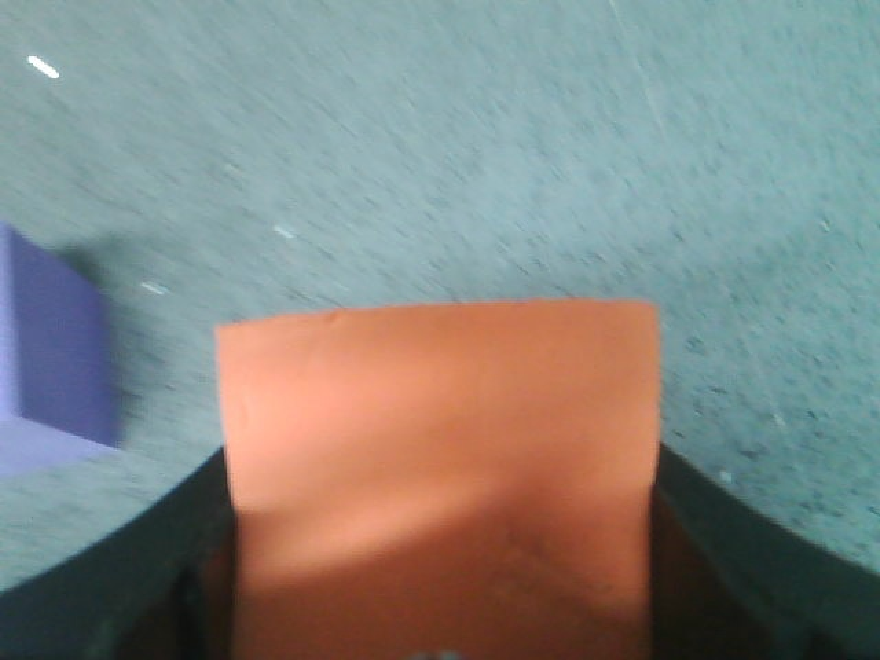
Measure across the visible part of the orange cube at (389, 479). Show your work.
Real size ≈ 5.4 cm
Endpoints: (230, 479), (653, 479)
Apparent size = 653 - 230 = 423 px
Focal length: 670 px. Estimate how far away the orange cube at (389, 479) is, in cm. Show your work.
Distance = focal length * real size / apparent size = 670 * 5.4 / 423 = 8.6 cm
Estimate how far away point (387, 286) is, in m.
0.253
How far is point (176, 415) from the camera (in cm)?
23.6
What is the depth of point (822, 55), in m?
0.282
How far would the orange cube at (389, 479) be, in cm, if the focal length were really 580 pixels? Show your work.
Distance = focal length * real size / apparent size = 580 * 5.4 / 423 = 7.4 cm
